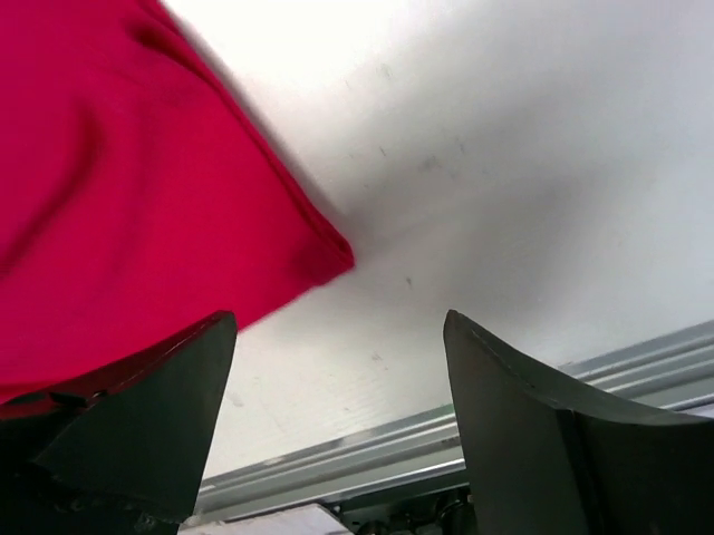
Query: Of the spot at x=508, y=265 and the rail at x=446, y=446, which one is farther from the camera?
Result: The rail at x=446, y=446 lies farther out.
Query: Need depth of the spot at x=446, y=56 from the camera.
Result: Its depth is about 15.0cm.
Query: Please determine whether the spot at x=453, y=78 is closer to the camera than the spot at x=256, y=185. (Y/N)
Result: Y
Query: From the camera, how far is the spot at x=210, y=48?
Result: Around 15.5cm.
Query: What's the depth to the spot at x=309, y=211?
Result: It's roughly 18.5cm from the lens.
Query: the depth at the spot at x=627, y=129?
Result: The spot at x=627, y=129 sits about 15.8cm away.
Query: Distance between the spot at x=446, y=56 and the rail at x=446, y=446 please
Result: It's about 21.6cm.
